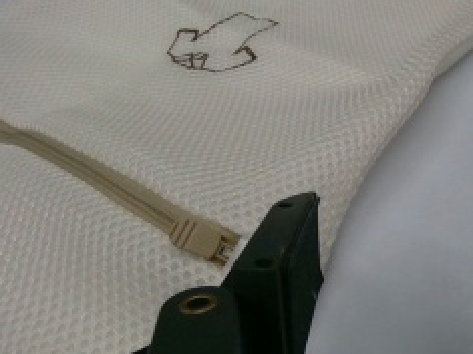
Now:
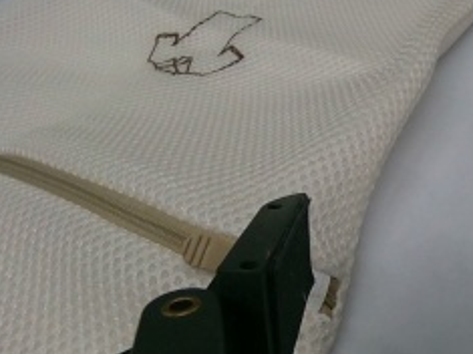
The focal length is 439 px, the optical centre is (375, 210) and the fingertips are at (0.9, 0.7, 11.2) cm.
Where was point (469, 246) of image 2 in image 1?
[446, 251]
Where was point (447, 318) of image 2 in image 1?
[419, 321]
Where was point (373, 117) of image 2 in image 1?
[364, 127]
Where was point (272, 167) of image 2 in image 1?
[263, 165]
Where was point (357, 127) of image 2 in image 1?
[347, 135]
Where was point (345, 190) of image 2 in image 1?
[326, 192]
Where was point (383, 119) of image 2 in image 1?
[372, 130]
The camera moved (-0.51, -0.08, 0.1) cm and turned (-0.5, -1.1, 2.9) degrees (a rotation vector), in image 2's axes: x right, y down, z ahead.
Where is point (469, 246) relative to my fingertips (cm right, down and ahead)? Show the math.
Same point in image 1: (446, 251)
Lens distortion: small, but the parallax is too slight for a reliable depth
Depth by eye ≈ 16.1 cm
Right of the camera = (x - centre x) · depth / focal length = (469 - 375) · 16.1 / 439 = 3.4 cm
Down from the camera = (y - centre y) · depth / focal length = (246 - 210) · 16.1 / 439 = 1.3 cm
Offset = (right, down, depth) - fingertips = (3.4, 1.3, 16.1) - (0.9, 0.7, 11.2) = (2.5, 0.6, 4.9) cm
Between the fingers? no
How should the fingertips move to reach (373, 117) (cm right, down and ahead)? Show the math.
Same point in image 1: (364, 127)
Lens distortion: small
With the camera's turn undone = (364, 127) rotated by (0.5, 1.1, -2.9) degrees = (368, 124)
Disparity in y = 124 - 117 = 7 px, too small to triangulate
Depth by eye ≈ 18.1 cm
Right of the camera = (x - centre x) · depth / focal length = (373 - 375) · 18.1 / 439 = -0.1 cm
Down from the camera = (y - centre y) · depth / focal length = (117 - 210) · 18.1 / 439 = -3.8 cm
Offset = (right, down, depth) - fingertips = (-0.1, -3.8, 18.1) - (0.9, 0.7, 11.2) = (-1.0, -4.5, 6.9) cm
Between the fingers? no
